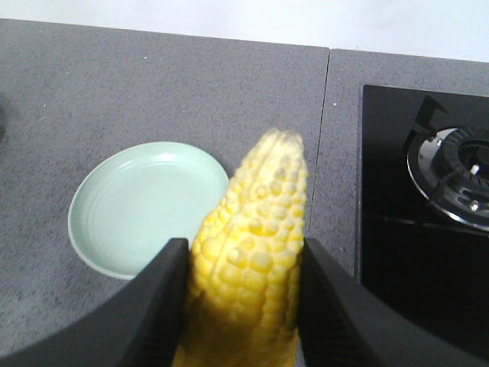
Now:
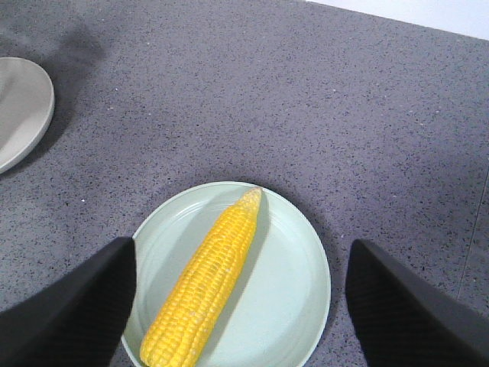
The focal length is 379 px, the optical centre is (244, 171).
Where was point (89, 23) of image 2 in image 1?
[13, 65]
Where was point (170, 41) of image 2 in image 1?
[86, 70]
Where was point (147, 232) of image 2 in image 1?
[90, 186]
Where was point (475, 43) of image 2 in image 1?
[304, 48]
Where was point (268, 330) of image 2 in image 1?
[193, 228]
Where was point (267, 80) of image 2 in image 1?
[168, 85]
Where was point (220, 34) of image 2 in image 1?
[126, 61]
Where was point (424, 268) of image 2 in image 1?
hidden
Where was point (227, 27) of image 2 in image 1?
[131, 56]
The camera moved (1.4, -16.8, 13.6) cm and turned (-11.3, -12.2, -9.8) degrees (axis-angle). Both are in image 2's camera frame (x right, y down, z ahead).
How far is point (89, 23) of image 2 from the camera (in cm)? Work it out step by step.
Same point in image 1: (13, 65)
Lens distortion: small
With the camera's turn undone = (13, 65) rotated by (11.3, 12.2, 9.8) degrees = (125, -38)
Shift in y = -38 - 23 = -61 px
Pixels from centre = -38 - 171 = -209 px
Depth = (focal length * move down - pixels from centre * move ahead) / shift = (379 * (-16.8) - (-209) * 13.6) / (-61) = (-6367.2 - (-2842.4)) / (-61) = -3524.8 / (-61) = 57.8 cm
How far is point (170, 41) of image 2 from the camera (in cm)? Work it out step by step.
Same point in image 1: (86, 70)
Lens distortion: small
With the camera's turn undone = (86, 70) rotated by (11.3, 12.2, 9.8) degrees = (191, -26)
Shift in y = -26 - 41 = -67 px
Pixels from centre = -26 - 171 = -197 px
Depth = (focal length * move down - pixels from centre * move ahead) / shift = (379 * (-16.8) - (-197) * 13.6) / (-67) = (-6367.2 - (-2679.2)) / (-67) = -3688 / (-67) = 55.0 cm
